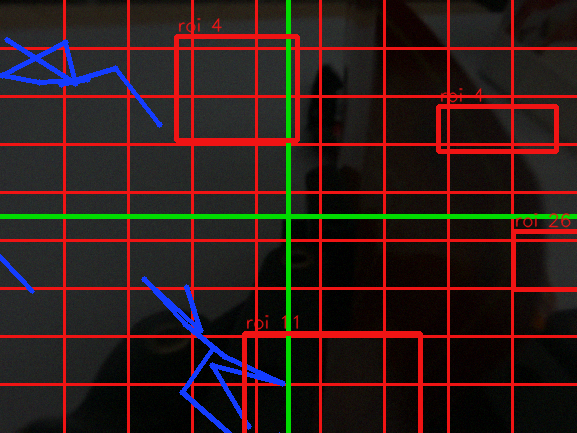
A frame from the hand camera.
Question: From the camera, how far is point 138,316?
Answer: 18.4 centimeters

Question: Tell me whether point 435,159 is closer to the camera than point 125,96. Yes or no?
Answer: yes

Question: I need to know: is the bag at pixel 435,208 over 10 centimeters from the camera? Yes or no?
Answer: no

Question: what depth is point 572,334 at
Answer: 5.7 centimeters

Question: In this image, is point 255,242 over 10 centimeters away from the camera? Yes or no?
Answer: yes

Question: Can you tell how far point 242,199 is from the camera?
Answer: 24.2 centimeters

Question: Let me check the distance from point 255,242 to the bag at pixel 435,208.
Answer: 17.0 centimeters

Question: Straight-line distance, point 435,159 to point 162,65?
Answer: 30.1 centimeters

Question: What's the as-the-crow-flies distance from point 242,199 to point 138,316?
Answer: 9.1 centimeters

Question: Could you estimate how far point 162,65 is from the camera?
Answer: 31.2 centimeters

